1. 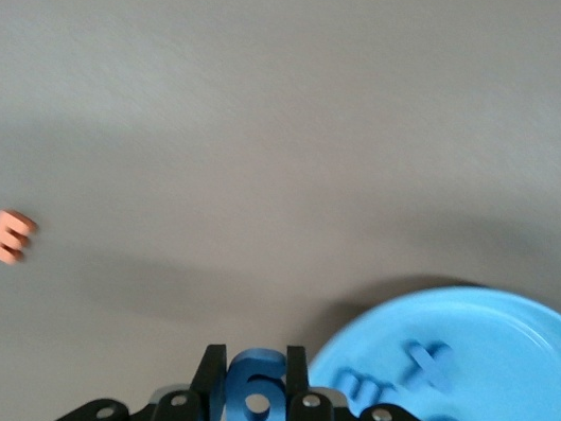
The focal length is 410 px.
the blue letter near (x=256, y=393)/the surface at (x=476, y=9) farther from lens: The surface at (x=476, y=9).
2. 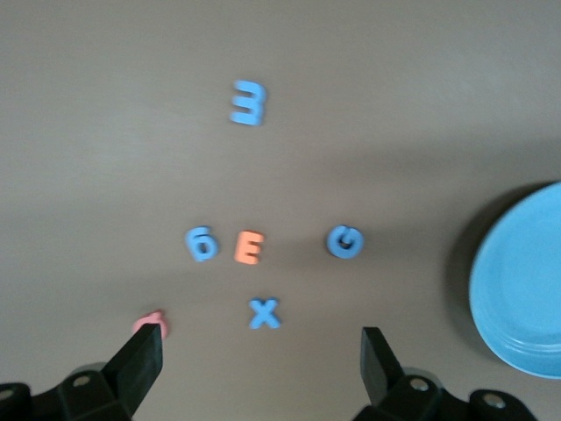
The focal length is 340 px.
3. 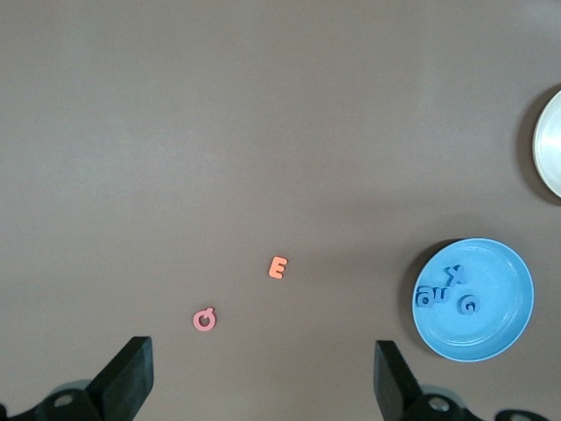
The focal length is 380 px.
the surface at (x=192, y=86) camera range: 22 in.
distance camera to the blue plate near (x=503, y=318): 24 in.
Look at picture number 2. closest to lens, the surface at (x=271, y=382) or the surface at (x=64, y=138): The surface at (x=64, y=138).
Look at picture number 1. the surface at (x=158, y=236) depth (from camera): 10 in.
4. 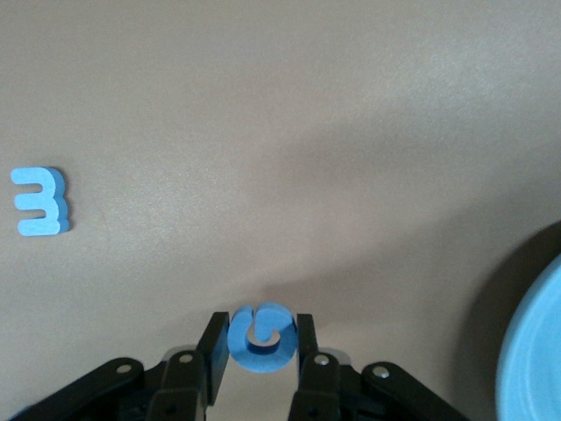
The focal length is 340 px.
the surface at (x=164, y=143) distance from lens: 7 in.
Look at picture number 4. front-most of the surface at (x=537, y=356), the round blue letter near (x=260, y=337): The round blue letter near (x=260, y=337).
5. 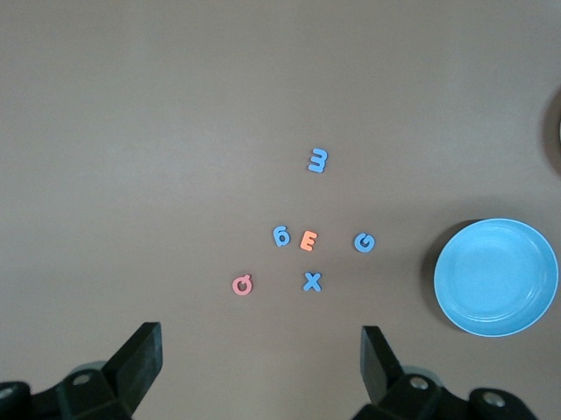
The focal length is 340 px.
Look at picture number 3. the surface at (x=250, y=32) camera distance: 22 in.
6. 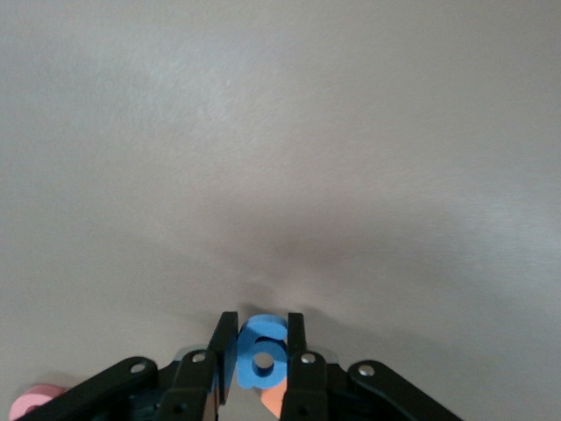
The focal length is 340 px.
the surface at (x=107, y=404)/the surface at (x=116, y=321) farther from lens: The surface at (x=116, y=321).
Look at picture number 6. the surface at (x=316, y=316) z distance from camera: 7 in.
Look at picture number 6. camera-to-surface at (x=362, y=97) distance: 6 in.
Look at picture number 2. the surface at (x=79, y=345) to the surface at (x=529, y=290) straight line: 19 in.
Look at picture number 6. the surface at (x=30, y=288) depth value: 7 in.
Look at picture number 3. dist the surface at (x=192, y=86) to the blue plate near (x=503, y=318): 24 in.
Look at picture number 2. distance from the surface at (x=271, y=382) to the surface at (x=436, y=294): 8 in.
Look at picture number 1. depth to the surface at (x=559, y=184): 9 in.
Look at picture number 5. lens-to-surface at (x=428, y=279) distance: 23 in.
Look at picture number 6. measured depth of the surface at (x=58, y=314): 7 in.
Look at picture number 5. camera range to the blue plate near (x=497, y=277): 22 in.
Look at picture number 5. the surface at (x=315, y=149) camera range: 22 in.
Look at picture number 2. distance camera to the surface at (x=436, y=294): 14 in.
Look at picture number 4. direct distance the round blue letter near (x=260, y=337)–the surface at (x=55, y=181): 5 in.
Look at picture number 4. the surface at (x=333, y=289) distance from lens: 7 in.
